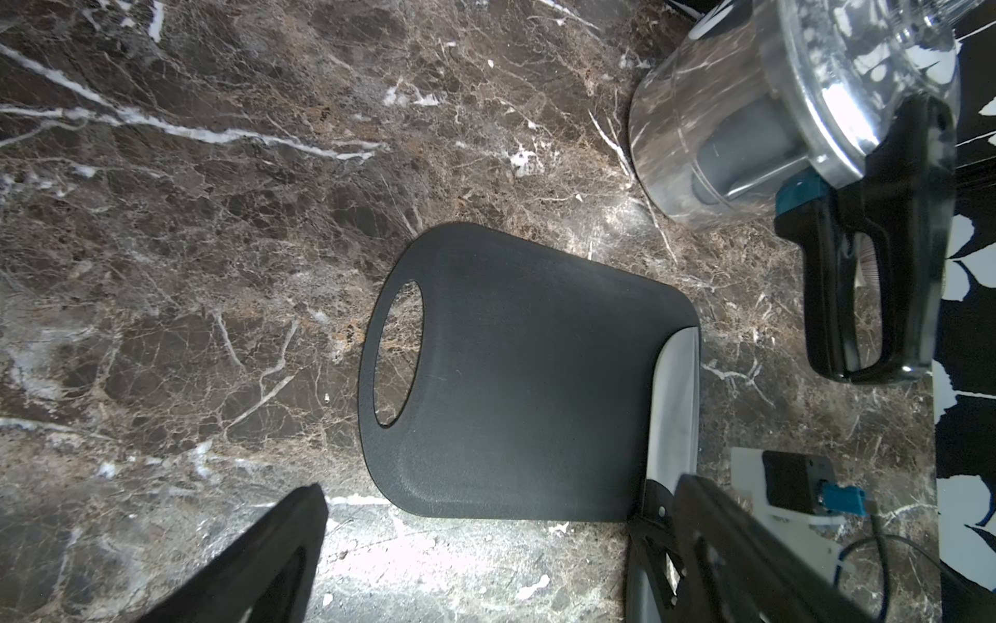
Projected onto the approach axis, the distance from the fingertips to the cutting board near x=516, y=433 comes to 0.145 metres.
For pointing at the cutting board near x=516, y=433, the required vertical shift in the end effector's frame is down.
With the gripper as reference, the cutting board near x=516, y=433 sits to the right.
